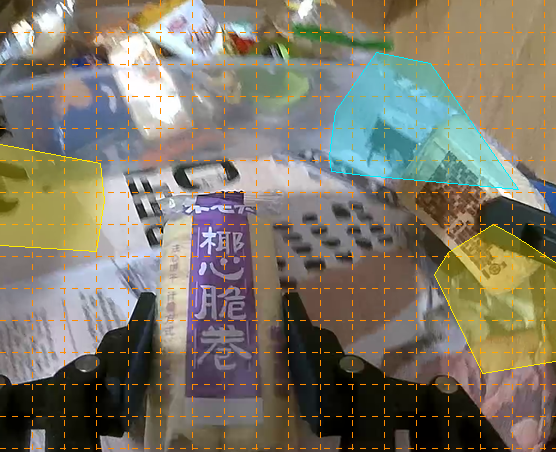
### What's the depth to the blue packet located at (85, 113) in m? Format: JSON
{"answer_m": 0.140}

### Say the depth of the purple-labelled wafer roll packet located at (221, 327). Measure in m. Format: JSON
{"answer_m": 0.094}

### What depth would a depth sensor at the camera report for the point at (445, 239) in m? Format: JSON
{"answer_m": 0.132}

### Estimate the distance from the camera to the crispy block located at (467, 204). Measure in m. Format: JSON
{"answer_m": 0.120}

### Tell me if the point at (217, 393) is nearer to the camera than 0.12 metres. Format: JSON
{"answer": true}

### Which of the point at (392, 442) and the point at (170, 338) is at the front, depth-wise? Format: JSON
{"answer": "point at (392, 442)"}

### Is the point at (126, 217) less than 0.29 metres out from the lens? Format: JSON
{"answer": true}

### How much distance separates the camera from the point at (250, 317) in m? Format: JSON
{"answer_m": 0.099}

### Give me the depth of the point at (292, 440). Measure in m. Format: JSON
{"answer_m": 0.080}

